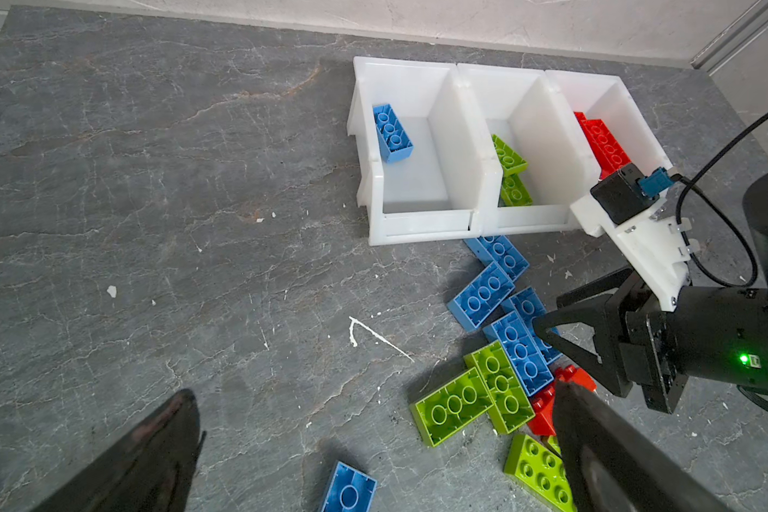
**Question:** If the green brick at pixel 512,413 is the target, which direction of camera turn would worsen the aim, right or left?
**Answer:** left

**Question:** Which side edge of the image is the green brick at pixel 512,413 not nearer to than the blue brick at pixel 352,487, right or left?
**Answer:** left

